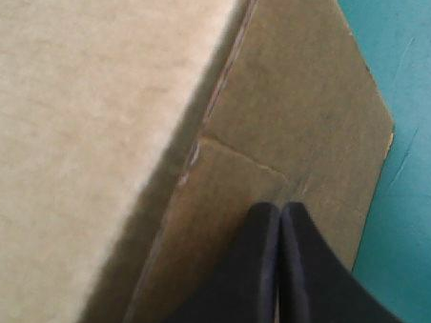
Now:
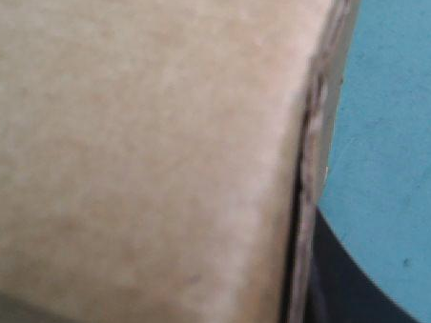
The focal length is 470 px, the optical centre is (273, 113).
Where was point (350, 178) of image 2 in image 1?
[415, 77]
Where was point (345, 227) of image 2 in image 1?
[417, 121]
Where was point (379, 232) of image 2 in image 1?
out of view
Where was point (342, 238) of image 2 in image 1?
[416, 131]
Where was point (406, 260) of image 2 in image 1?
out of view
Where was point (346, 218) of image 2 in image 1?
[417, 113]
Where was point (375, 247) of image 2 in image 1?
out of view
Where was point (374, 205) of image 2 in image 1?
out of view
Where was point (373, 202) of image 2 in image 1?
out of view
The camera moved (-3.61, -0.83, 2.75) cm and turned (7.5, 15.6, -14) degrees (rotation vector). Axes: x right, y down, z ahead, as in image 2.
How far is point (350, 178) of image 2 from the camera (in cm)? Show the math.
Match in image 1: (415, 77)
Lens distortion: small
Without the rotation = (415, 77) rotated by (-7.5, -15.6, 14) degrees = (281, 157)
Disparity in x = 281 - 350 = -69 px
Pixels from centre = 281 - 273 = 8 px
Depth = (focal length × move right - pixels from centre × move ahead) / disparity = (470 × (-3.61) - 8 × 2.75) / (-69) = (-1696.7 - 22) / (-69) = -1718.7 / (-69) = 24.9 cm
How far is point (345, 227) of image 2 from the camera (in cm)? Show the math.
Match in image 1: (417, 121)
Lens distortion: small
Without the rotation = (417, 121) rotated by (-7.5, -15.6, 14) degrees = (274, 200)
Disparity in x = 274 - 345 = -71 px
Pixels from centre = 274 - 273 = 1 px
Depth = (focal length × move right - pixels from centre × move ahead) / disparity = (470 × (-3.61) - 1 × 2.75) / (-71) = (-1696.7 - 2.75) / (-71) = -1699.45 / (-71) = 23.9 cm
